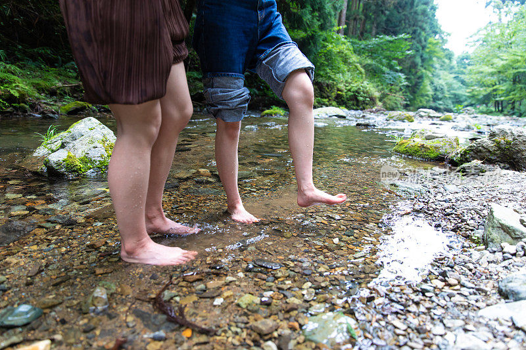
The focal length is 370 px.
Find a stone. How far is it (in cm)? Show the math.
Location: (75, 150)
Opposite edges: (24, 167), (115, 137)
Apparent size = sqrt((115 - 24)^2 + (167 - 137)^2) = 96 px
True size: about 52.8 cm
Distance = focal length * true size / apparent size = 370 * 52.8 / 96 = 203.5 cm
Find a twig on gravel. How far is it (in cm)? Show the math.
Location: (179, 314)
Opposite edges: (156, 296), (211, 335)
Apparent size = sqrt((211 - 156)^2 + (335 - 296)^2) = 67 px
True size: about 14.8 cm
Distance = focal length * true size / apparent size = 370 * 14.8 / 67 = 81.7 cm
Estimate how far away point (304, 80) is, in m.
1.211
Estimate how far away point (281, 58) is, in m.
1.215
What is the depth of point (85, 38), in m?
0.837
